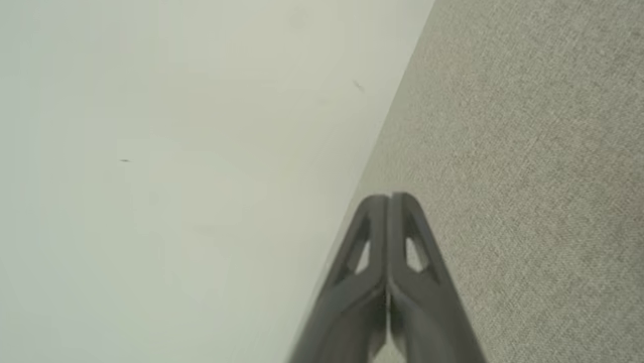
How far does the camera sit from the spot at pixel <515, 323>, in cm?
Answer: 20 centimetres
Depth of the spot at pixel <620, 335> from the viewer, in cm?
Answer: 15 centimetres
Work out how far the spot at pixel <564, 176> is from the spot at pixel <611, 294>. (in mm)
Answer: 56 millimetres
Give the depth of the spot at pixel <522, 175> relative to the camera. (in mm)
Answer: 220 millimetres
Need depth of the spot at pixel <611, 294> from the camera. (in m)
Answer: 0.15 metres
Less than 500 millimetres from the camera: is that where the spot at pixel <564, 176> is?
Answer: yep
